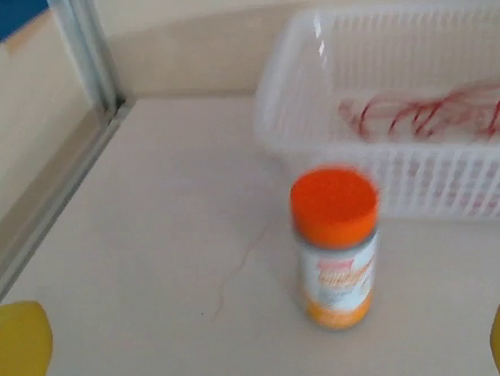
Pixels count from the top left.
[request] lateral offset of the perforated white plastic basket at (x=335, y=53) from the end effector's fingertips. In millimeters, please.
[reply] Right: 79 mm
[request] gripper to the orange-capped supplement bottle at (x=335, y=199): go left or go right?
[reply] Right
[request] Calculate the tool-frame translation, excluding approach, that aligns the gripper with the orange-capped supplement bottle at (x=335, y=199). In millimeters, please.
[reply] Right: 39 mm, down: 58 mm
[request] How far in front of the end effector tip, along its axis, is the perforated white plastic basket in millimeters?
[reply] 441 mm
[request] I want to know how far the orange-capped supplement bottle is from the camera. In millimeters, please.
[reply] 251 mm
